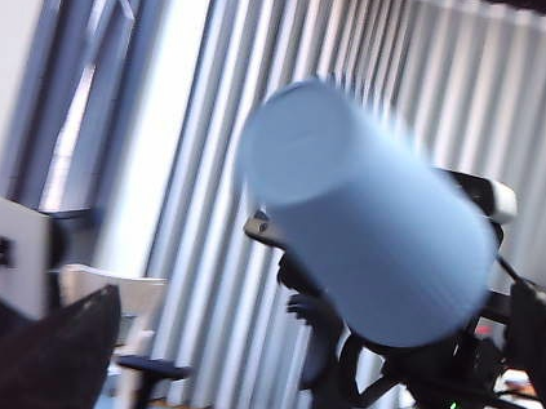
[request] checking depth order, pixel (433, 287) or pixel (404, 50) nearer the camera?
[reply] pixel (433, 287)
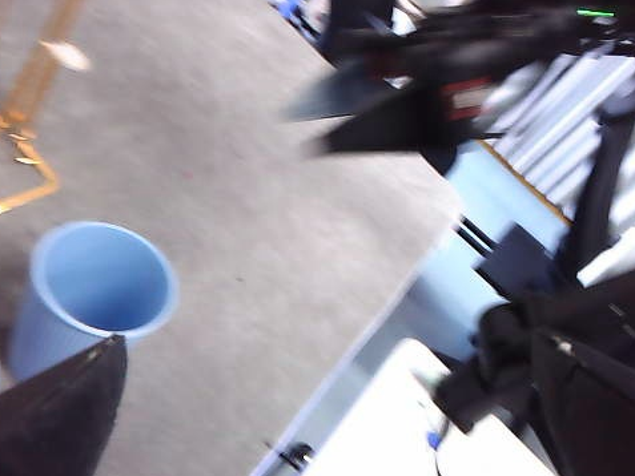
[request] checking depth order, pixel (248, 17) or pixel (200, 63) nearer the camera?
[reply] pixel (200, 63)
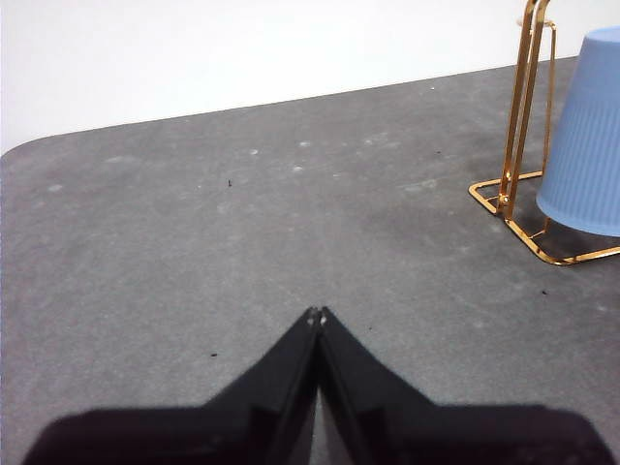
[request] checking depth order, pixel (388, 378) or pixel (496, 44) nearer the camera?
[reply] pixel (388, 378)
